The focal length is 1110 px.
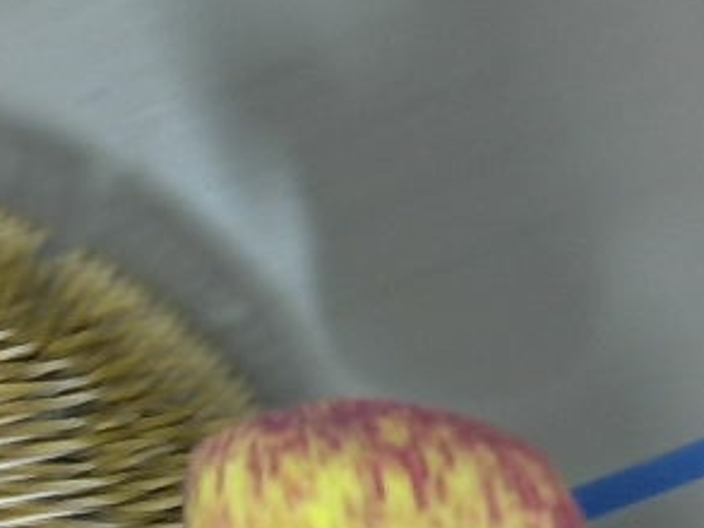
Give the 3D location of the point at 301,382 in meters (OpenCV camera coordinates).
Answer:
(-0.013, 0.031, 0.287)

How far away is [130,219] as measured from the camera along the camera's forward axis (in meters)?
0.277

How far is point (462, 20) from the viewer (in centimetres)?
26.8

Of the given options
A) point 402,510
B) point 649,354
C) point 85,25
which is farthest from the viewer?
point 649,354

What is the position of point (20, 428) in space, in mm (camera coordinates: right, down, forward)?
(-81, 40, 268)

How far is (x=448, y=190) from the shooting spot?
27.7 cm

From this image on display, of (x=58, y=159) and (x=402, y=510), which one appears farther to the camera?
(x=58, y=159)

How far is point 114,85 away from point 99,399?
0.077 meters

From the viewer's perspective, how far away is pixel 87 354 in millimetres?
263

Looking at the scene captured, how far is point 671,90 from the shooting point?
273mm

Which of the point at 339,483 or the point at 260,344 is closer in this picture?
the point at 339,483

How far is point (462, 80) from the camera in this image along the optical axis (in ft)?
0.889

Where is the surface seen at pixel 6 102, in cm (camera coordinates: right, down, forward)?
(-8.6, -4.0, 27.0)

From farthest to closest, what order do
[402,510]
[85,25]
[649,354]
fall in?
1. [649,354]
2. [85,25]
3. [402,510]

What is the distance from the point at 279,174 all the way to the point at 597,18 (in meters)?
0.085

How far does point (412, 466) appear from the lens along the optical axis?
0.132 meters

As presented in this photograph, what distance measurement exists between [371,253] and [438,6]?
6.3cm

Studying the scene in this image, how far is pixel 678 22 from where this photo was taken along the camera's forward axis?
26.9 centimetres

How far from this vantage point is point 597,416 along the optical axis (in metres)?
0.290

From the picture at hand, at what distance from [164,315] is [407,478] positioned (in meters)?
0.149

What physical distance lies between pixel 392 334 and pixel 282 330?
1.11 inches

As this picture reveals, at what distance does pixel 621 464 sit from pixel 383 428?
0.171 metres

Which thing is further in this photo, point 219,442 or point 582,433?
point 582,433
